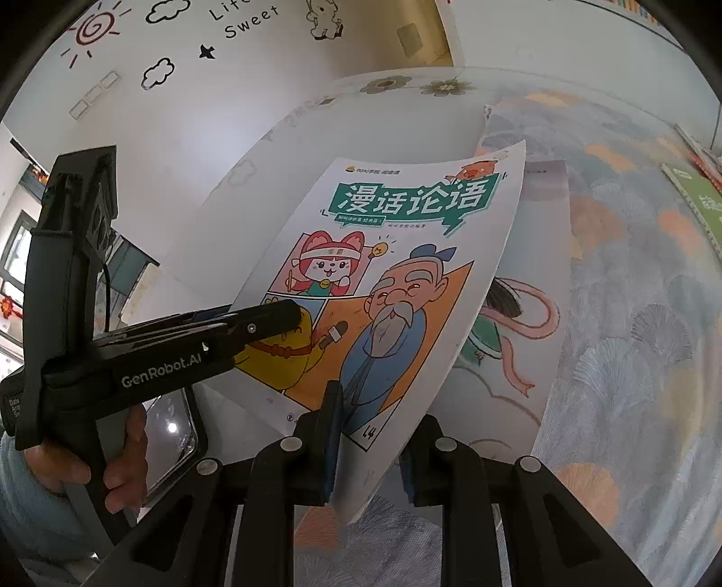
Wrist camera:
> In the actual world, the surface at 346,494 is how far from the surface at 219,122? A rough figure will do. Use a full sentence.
Going straight from the surface at 346,494 to the surface at 219,122 covers 139cm.
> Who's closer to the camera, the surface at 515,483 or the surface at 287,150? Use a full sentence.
Comparing how far the surface at 515,483 and the surface at 287,150 are from the camera, the nearer is the surface at 515,483.
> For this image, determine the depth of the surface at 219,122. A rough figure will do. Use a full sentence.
The z-distance from the camera to the surface at 219,122 is 89cm.
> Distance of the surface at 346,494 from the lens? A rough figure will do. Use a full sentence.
In this image, the depth of the surface at 346,494 is roughly 10cm.
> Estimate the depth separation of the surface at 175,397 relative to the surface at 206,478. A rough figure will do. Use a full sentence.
Relative to the camera, the surface at 175,397 is deeper than the surface at 206,478 by 13cm.
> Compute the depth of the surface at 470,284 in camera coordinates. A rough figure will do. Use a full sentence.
The depth of the surface at 470,284 is 13cm.
